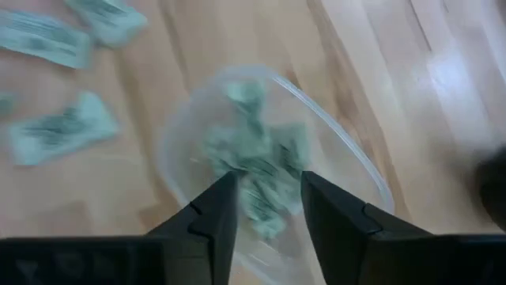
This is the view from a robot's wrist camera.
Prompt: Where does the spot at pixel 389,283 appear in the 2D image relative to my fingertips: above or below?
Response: Below.

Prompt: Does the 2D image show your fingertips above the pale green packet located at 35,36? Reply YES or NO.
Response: NO.

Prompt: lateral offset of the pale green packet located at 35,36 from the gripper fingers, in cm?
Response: Left 15.5 centimetres.

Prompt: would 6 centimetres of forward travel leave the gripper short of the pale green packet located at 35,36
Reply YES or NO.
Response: YES.

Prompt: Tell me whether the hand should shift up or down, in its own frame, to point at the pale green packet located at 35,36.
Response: Up.

